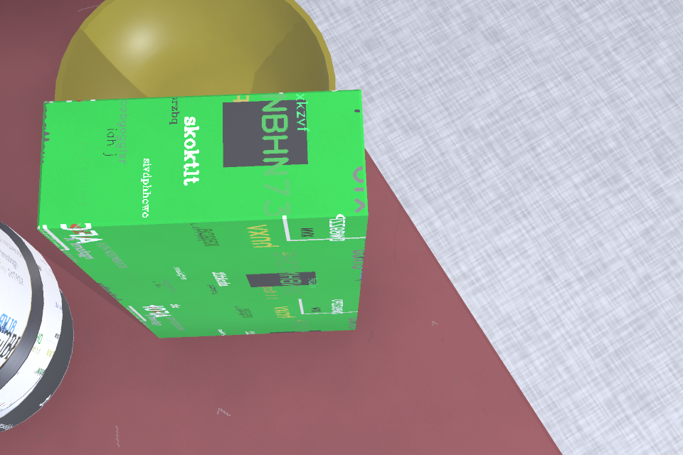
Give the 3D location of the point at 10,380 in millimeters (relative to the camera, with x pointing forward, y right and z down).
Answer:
(351, -128, 59)

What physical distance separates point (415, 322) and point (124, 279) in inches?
6.29

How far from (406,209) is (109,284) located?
3.694ft

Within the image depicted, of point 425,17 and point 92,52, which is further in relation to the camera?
point 425,17

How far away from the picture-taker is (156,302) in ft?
1.137

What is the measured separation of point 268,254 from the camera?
0.940 ft

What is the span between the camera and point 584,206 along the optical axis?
1.427 m

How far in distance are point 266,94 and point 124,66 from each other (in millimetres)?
210

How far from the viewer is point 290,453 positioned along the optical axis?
0.407 meters

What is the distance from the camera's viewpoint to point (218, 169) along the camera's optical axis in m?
0.254

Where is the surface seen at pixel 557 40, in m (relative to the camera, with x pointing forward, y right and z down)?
(1.510, 0.358, -0.311)

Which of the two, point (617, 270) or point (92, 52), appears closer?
point (92, 52)

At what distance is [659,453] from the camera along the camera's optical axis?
132.0 centimetres

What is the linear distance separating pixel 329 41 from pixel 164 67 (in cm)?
107.8

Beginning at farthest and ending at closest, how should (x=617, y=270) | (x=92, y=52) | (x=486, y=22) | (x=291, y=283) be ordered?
(x=486, y=22) > (x=617, y=270) > (x=92, y=52) > (x=291, y=283)

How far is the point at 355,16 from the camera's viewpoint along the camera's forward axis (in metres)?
1.521

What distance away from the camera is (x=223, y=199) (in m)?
0.251

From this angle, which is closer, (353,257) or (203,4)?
(353,257)

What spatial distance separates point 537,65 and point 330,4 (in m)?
0.359

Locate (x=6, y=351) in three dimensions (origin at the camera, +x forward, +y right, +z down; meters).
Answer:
(0.339, -0.125, 0.046)

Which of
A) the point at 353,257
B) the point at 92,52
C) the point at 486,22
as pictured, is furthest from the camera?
the point at 486,22

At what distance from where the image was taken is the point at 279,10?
0.439 metres

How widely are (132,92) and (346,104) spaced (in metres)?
0.220
